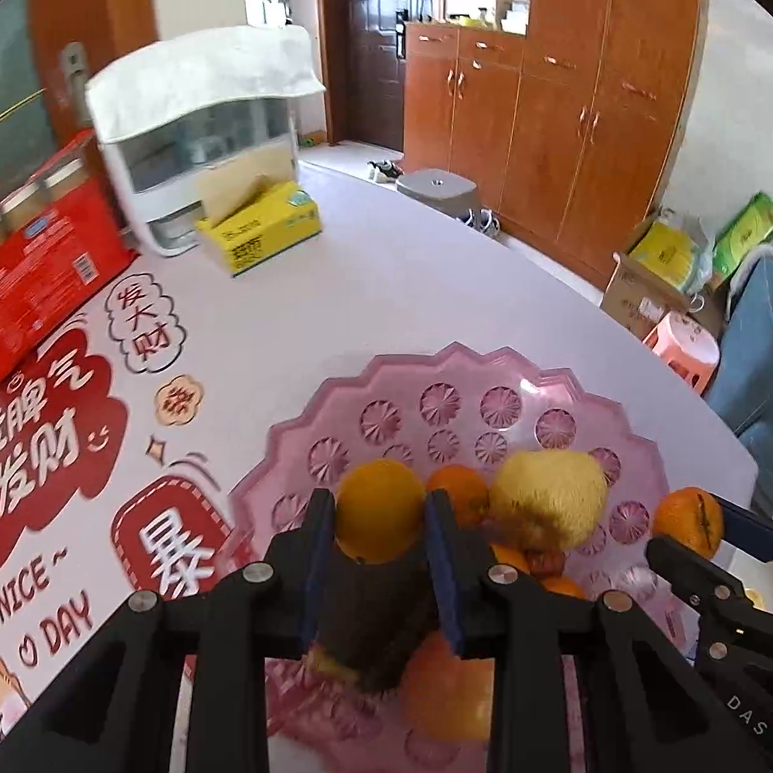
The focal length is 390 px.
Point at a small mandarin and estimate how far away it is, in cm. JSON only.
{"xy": [460, 490], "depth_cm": 22.5}
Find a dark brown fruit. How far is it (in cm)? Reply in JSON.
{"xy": [376, 612], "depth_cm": 16.5}
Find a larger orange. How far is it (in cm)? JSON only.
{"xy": [448, 691], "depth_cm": 13.2}
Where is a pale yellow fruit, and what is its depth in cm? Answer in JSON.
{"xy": [551, 497], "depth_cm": 18.3}
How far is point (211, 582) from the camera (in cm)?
23.0
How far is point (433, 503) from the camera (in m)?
0.113
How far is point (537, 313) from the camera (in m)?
0.374
